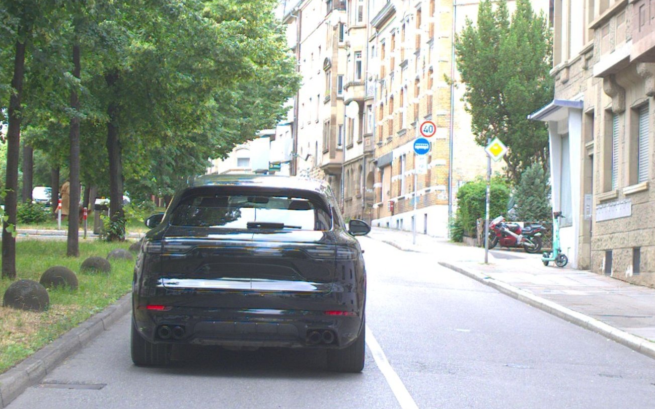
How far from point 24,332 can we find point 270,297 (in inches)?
132

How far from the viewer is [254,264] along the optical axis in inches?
526

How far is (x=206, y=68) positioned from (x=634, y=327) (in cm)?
1746

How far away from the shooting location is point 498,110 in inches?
2430

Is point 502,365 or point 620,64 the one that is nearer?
point 502,365

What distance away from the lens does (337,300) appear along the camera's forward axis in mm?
13410

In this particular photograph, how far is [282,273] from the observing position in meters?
13.4

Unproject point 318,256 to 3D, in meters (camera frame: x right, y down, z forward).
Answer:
(-0.07, 0.40, 13.45)

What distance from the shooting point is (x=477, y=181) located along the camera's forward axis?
64.4m

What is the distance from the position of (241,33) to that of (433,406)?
19684 mm

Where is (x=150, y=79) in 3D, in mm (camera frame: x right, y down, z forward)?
(-3943, -2769, 38432)

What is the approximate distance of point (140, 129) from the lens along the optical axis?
38.7 meters

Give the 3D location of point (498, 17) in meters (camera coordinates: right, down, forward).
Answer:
(6.20, -6.74, 62.70)

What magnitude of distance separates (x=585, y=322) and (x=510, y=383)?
28.6 feet

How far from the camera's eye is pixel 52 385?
43.7ft

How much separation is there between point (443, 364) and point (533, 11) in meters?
46.6

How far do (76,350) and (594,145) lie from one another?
24106 millimetres

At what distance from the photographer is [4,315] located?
17201 millimetres

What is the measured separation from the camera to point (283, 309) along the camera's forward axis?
530 inches

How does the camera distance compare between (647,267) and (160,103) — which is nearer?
(647,267)

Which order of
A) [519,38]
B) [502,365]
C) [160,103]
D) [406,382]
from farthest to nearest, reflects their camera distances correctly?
[519,38] → [160,103] → [502,365] → [406,382]

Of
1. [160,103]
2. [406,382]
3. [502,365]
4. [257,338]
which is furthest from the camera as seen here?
[160,103]

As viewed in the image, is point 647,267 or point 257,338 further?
point 647,267
